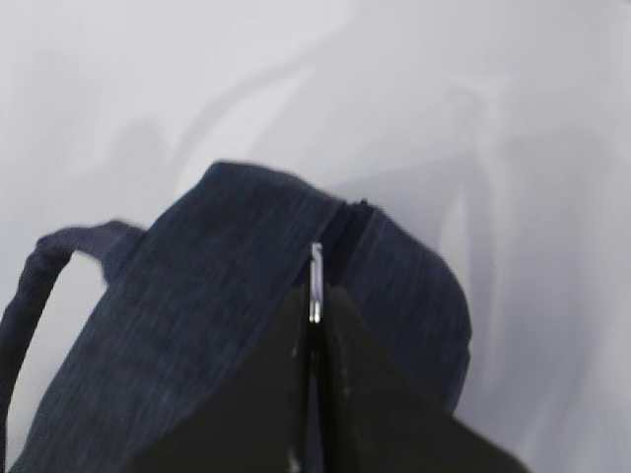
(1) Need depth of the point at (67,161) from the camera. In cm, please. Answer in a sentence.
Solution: I'd estimate 36.7 cm.
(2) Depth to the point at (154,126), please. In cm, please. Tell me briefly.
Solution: Around 36.7 cm.
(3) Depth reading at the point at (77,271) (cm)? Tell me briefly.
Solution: Depth: 35.0 cm.
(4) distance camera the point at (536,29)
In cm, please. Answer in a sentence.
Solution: Its depth is about 35.0 cm.
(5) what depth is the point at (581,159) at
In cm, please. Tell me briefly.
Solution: 33.2 cm, roughly.
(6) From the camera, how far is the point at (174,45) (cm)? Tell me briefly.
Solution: Estimated at 38.0 cm.
